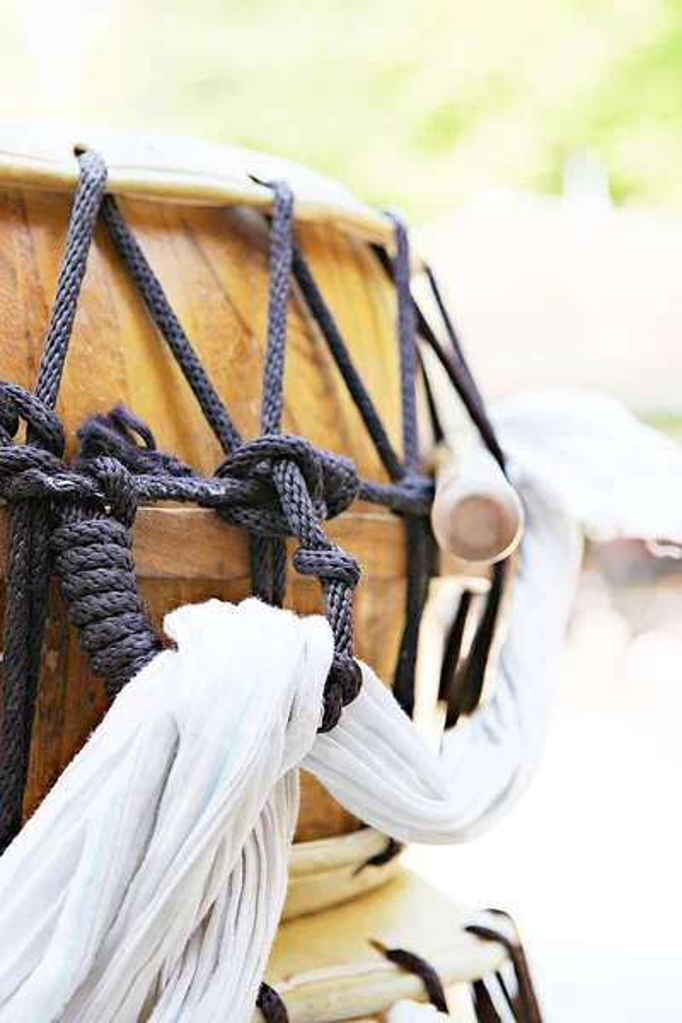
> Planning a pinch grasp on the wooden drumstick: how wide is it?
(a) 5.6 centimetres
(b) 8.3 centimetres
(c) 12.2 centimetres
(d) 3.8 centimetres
(d)
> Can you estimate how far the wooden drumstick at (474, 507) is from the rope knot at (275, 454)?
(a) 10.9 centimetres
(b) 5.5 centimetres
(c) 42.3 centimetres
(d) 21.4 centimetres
(a)
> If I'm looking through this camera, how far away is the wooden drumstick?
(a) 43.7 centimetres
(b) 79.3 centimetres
(b)
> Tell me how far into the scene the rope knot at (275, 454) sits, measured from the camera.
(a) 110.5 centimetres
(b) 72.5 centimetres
(b)
